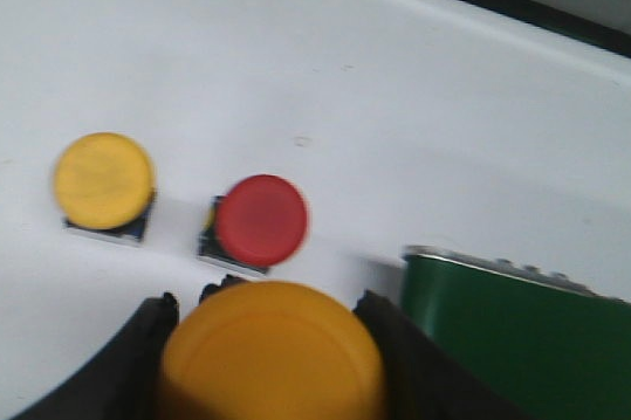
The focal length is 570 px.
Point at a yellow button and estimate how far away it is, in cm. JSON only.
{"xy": [103, 184], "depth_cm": 21.7}
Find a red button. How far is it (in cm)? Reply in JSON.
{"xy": [261, 214], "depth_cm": 22.7}
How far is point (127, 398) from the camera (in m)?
0.09
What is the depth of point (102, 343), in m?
0.28
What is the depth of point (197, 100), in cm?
30.9
